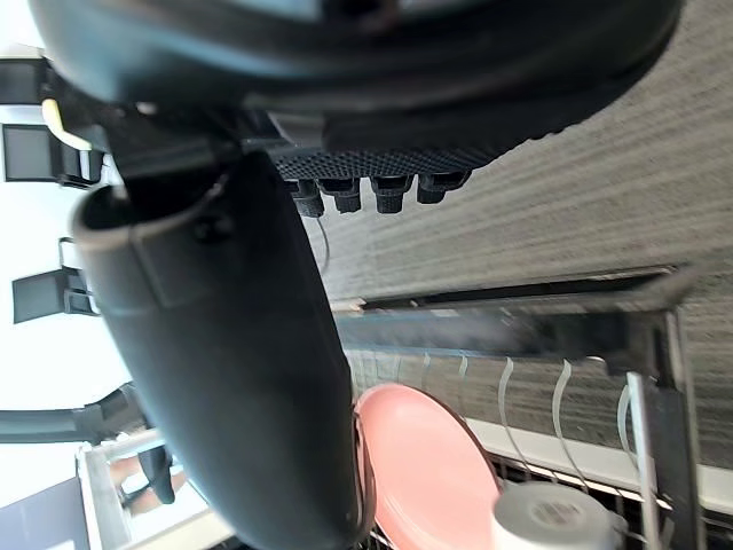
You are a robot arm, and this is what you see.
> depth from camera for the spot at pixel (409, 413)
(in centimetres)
34.4 centimetres
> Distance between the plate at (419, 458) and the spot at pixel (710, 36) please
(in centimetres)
69.3 centimetres
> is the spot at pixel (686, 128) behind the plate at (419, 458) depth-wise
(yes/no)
Yes
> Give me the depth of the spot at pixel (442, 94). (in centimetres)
4.9 centimetres
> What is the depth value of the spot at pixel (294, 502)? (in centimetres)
6.6 centimetres
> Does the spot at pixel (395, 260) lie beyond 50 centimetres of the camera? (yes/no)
Yes
